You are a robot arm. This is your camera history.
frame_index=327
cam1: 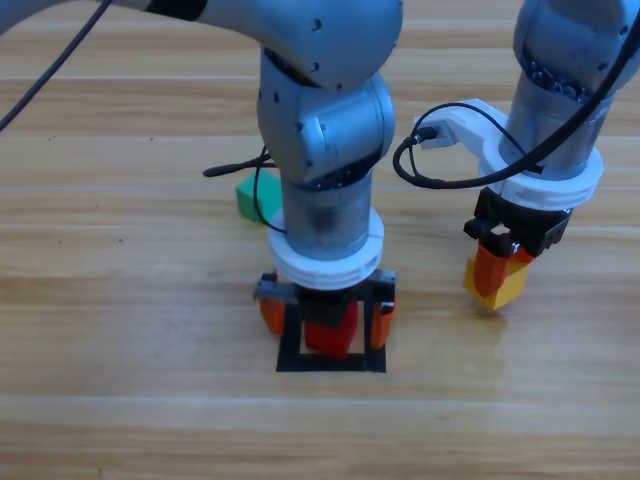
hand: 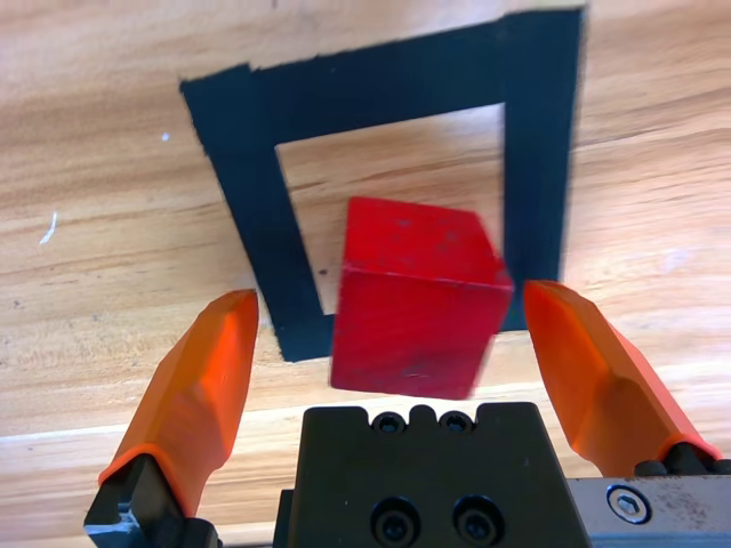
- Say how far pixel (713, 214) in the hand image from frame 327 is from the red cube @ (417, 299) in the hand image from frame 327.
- 10.2 centimeters
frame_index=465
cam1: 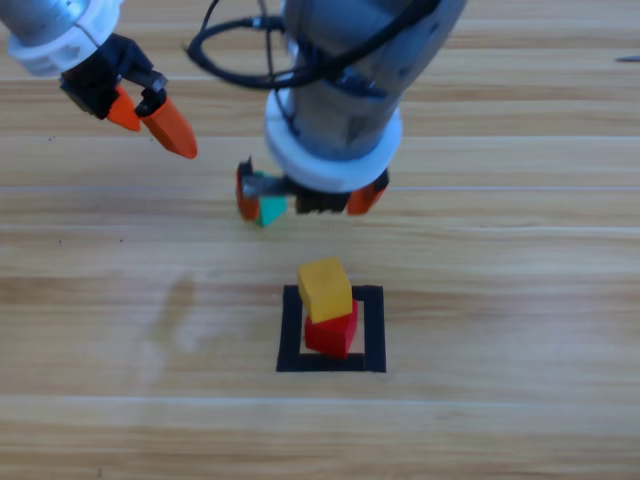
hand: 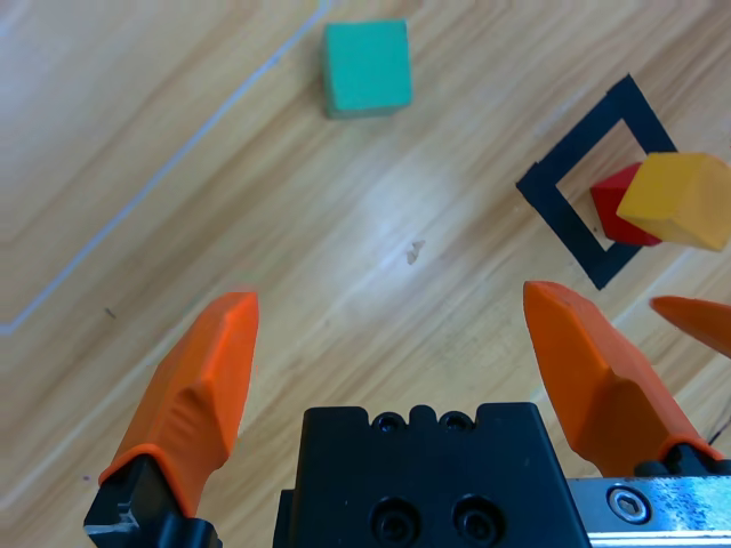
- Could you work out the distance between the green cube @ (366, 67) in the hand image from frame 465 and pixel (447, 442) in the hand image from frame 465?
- 19.6 centimeters
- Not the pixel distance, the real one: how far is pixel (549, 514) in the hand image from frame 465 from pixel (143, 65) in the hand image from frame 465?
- 27.0 centimeters
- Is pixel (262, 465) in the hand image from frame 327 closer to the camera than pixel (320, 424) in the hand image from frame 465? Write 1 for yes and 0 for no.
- 0
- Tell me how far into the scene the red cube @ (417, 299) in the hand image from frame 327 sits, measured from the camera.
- 10.6 centimeters
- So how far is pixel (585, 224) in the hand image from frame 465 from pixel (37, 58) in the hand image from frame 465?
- 33.6 centimeters
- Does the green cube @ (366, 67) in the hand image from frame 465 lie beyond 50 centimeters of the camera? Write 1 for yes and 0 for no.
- 0
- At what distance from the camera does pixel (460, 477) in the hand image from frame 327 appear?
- 6.8 centimeters
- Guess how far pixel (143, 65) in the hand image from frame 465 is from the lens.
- 23.7 centimeters
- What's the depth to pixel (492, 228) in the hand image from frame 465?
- 29.3 centimeters
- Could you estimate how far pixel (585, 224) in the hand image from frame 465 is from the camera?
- 30.4 centimeters
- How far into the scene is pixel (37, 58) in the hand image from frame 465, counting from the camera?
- 22.8 centimeters
